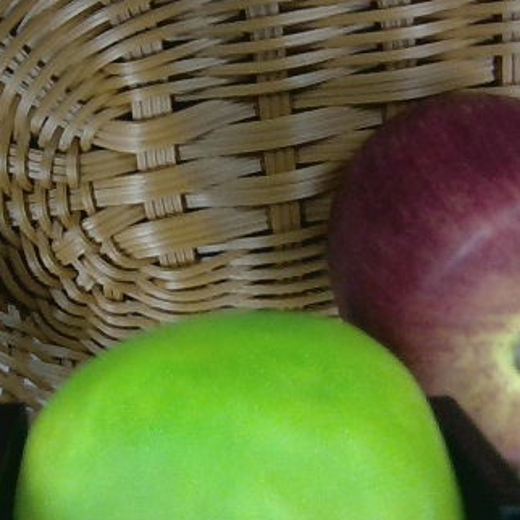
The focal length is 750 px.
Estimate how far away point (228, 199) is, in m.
0.204
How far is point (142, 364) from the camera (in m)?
0.139
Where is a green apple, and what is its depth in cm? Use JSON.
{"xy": [259, 427], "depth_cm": 12.5}
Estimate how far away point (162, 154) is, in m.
0.199
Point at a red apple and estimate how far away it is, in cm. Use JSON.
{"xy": [503, 241], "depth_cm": 14.4}
